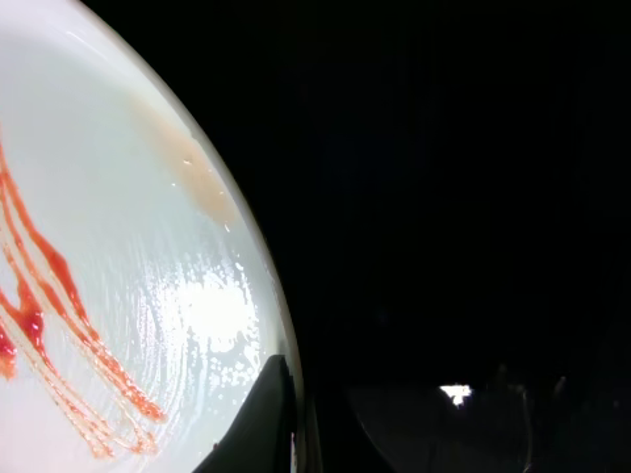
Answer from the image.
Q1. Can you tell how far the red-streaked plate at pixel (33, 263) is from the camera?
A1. 11.6 centimetres

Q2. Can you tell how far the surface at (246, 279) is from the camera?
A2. 10.1 centimetres

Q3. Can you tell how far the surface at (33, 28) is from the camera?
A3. 9.8 centimetres

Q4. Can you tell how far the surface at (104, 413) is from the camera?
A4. 12.4 centimetres

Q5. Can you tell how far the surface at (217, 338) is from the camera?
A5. 10.8 centimetres

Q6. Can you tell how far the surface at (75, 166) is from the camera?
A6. 10.5 centimetres

